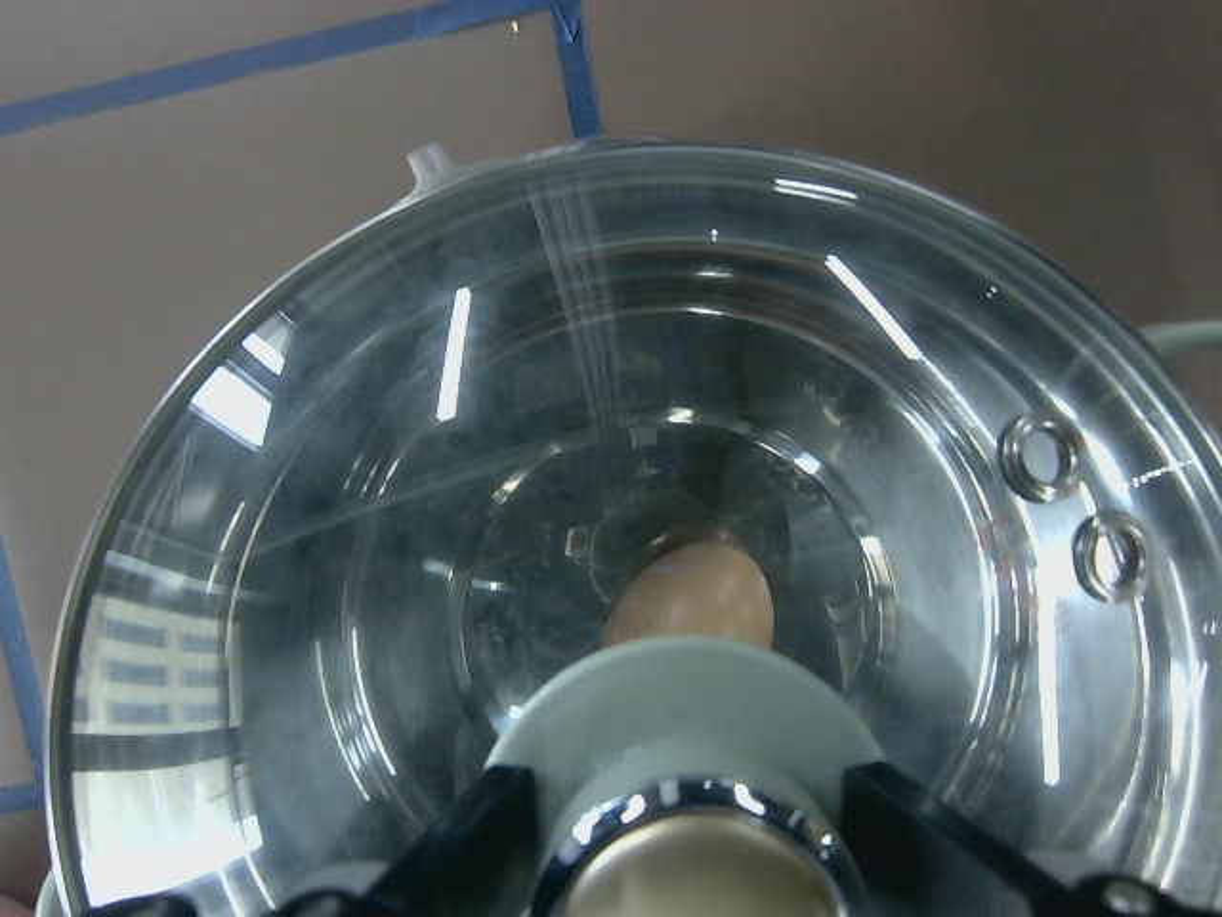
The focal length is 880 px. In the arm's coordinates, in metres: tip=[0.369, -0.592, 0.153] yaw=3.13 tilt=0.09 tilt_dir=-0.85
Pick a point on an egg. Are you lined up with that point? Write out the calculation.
Egg: pixel (707, 587)
Spot straight below the gripper: (682, 784)
Offset right in the image ≈ 0.008 m
Offset up in the image ≈ 0.022 m
Image right, in the arm's axes = (cos(yaw), sin(yaw)) = (cos(3.13), sin(3.13)) = (-1.000, 0.012)
Image up, in the arm's axes = (-sin(yaw), cos(yaw)) = (-0.012, -1.000)
Move = offset right × image right + offset up × image up = 0.008 × (-1.000, 0.012) + 0.022 × (-0.012, -1.000) = (-0.008, -0.022) m
New position = tip + move = (0.369, -0.592) + (-0.008, -0.022) = (0.361, -0.614) m
Length of the move = √((-0.008)² + (-0.022)²) = 0.023 m
Lined up (within 0.02 m)? 0.023 ≥ 0.02, so no
